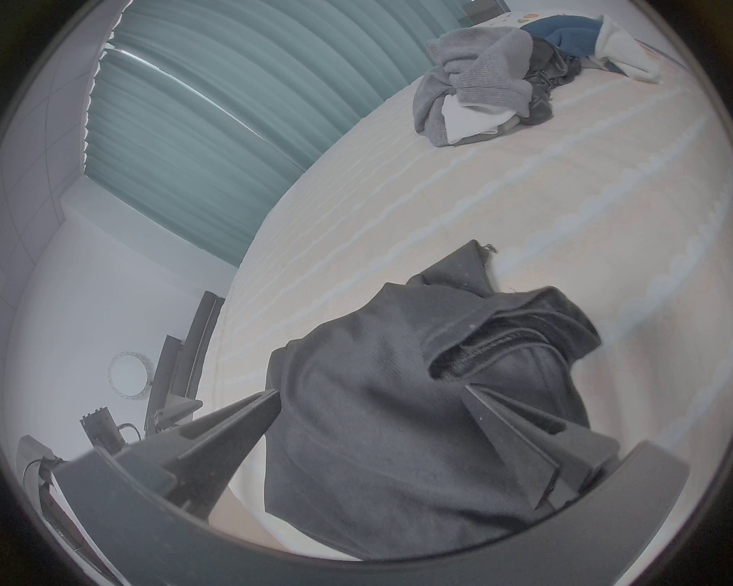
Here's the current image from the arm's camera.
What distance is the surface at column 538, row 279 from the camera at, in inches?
4.1 inches, roughly.
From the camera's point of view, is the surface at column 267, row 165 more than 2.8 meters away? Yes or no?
no
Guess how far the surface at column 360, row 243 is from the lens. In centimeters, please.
The surface at column 360, row 243 sits about 26.4 centimeters away.
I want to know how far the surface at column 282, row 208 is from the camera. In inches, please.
Close to 37.5 inches.
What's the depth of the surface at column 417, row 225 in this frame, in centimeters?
About 20.4 centimeters.
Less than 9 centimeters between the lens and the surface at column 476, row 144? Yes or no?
no
